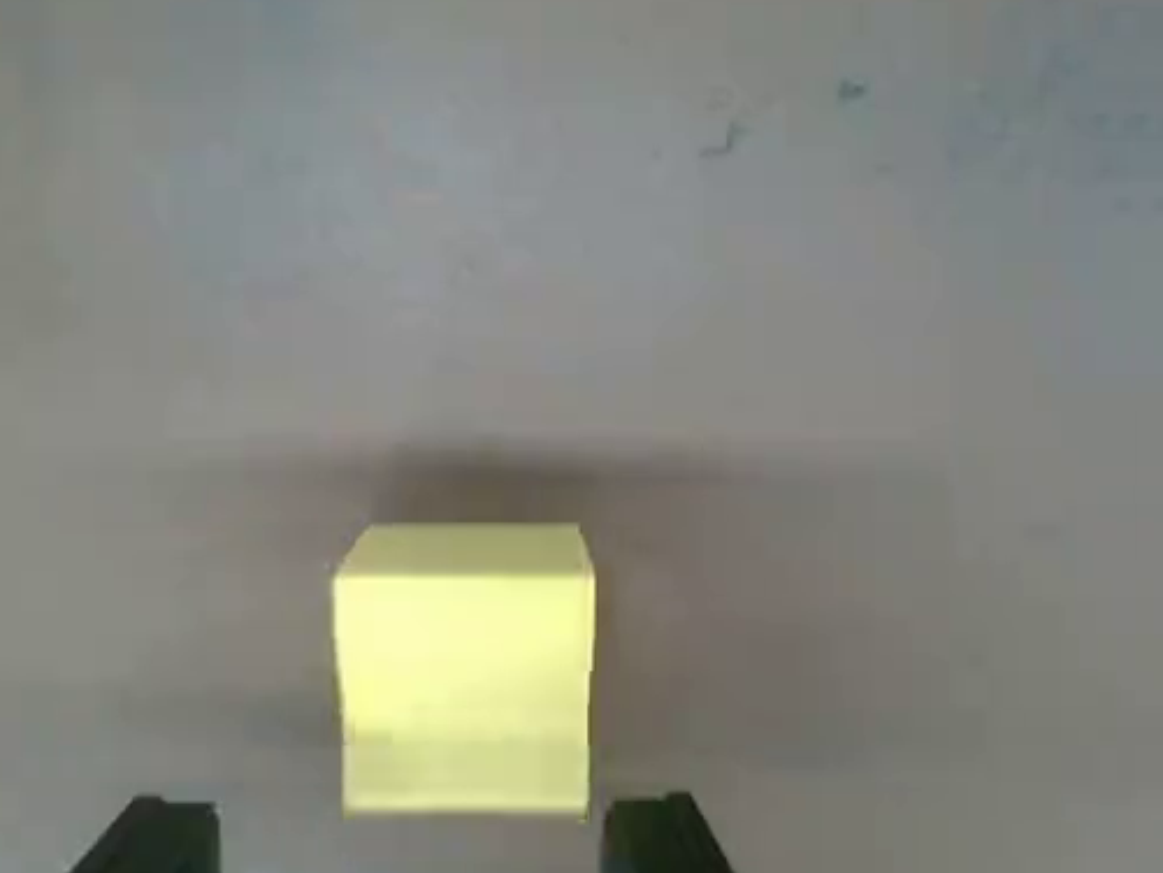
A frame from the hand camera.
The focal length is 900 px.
The yellow cube lies at roughly 8.3 inches from the camera.
A gripper closing on the yellow cube needs an opening of about 2.4 inches.
